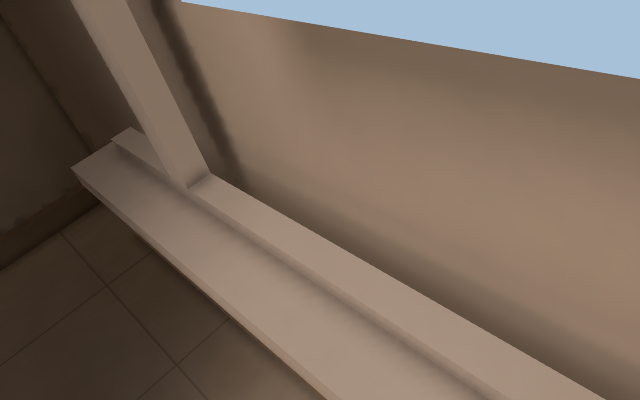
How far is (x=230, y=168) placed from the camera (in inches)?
40.62

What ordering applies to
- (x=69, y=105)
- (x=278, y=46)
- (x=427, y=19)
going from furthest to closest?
(x=69, y=105) > (x=278, y=46) > (x=427, y=19)

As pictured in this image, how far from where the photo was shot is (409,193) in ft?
2.028

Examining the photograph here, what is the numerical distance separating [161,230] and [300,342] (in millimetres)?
360

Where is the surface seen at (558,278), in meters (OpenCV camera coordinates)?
(0.243, 0.080, 0.517)

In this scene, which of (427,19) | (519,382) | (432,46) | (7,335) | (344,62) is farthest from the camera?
(7,335)

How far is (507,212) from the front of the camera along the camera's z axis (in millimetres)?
512

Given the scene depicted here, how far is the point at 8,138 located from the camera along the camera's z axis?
6.372ft

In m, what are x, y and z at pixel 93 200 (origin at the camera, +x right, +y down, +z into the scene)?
(-0.960, 0.002, 2.147)

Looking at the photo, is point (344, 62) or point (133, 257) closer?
point (344, 62)

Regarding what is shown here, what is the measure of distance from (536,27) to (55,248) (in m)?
2.132

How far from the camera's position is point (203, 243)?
0.799m

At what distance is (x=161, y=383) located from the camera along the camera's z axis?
4.612 feet

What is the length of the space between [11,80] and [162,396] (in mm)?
1316

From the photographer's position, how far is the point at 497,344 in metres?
0.518

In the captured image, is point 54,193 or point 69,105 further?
point 54,193

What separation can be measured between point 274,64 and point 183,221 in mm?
334

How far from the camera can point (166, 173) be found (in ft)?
3.035

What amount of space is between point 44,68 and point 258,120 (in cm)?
139.3

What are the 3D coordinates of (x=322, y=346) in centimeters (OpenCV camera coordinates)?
(0.3, 17.5, 60.4)

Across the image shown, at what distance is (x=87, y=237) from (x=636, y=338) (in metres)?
1.957

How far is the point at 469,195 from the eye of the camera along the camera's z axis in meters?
0.539

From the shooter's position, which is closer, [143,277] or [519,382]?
[519,382]
